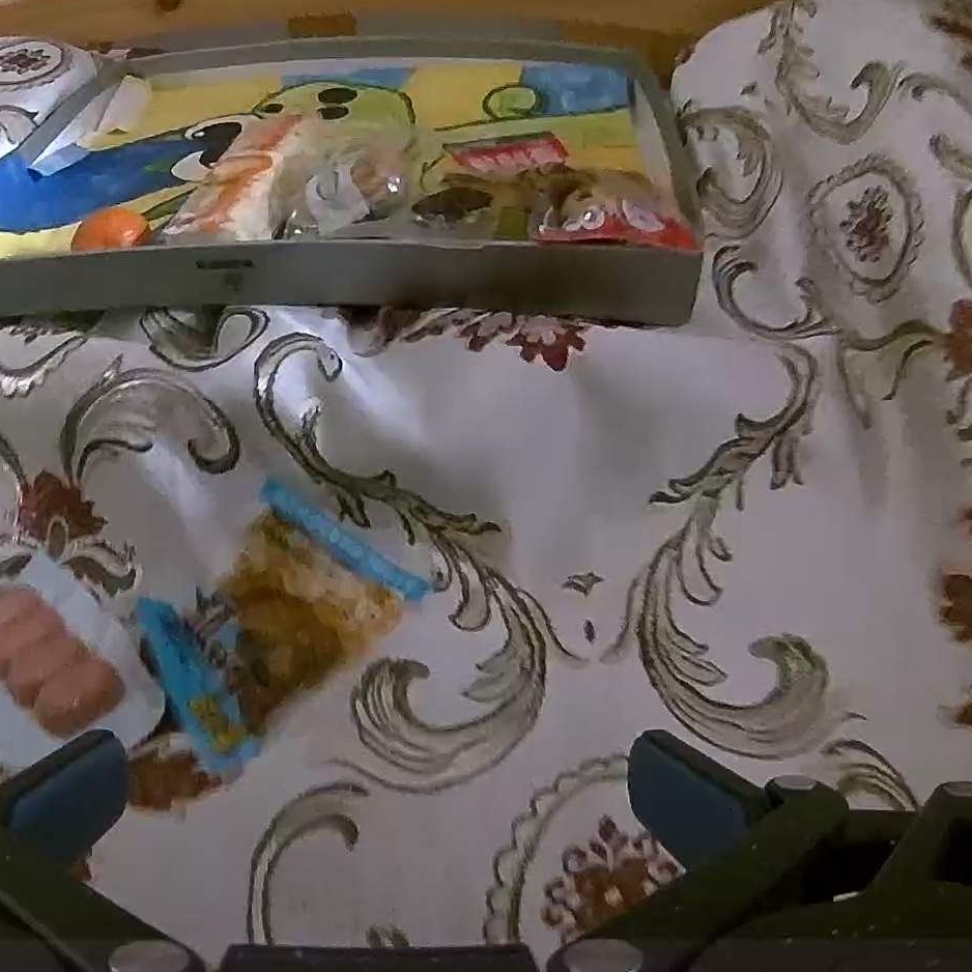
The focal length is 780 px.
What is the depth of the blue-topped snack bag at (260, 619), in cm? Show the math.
True size ~ 8.6 cm
Edges: (169, 706), (354, 532)
Size in pixels = sqrt((354 - 169)**2 + (706 - 532)**2) = 254 px
Depth = focal length * true size / size in pixels = 780 * 8.6 / 254 = 26.4 cm
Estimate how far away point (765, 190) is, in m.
0.301
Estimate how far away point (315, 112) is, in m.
0.411
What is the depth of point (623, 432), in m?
0.250
